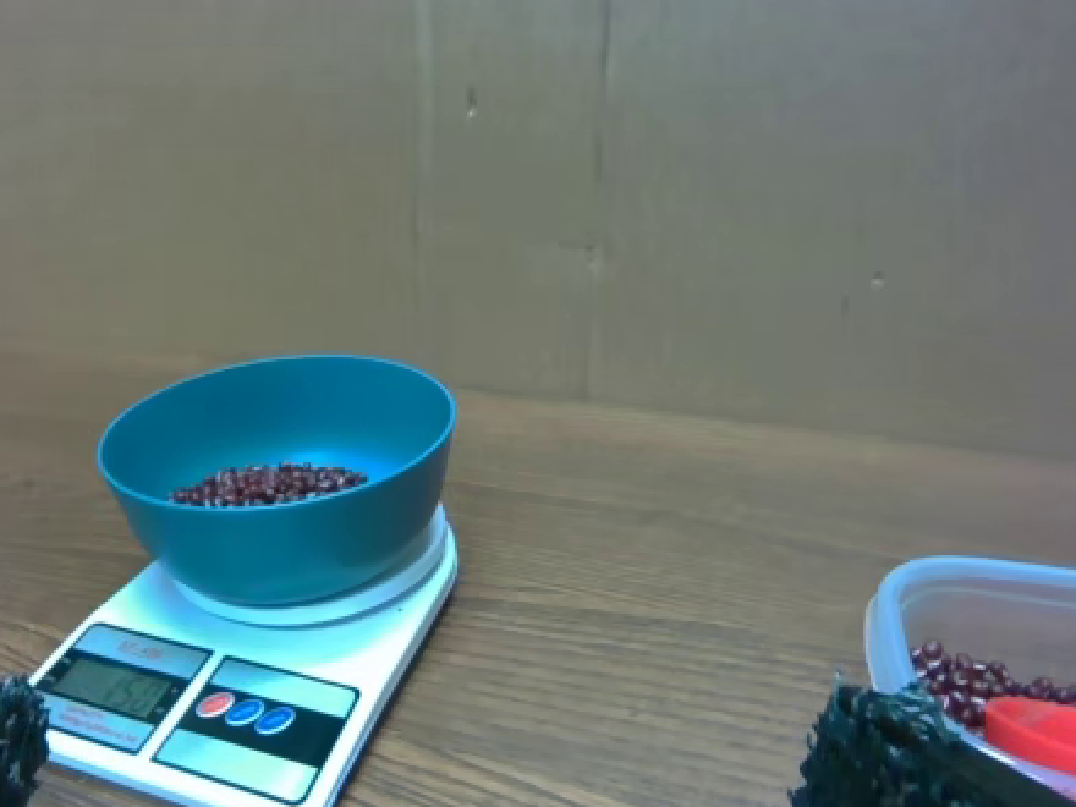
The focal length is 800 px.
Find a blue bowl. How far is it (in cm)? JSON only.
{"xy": [350, 412], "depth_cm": 45.3}
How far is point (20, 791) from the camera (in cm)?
9.2
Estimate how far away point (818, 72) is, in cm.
50.0
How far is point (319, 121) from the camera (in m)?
0.64
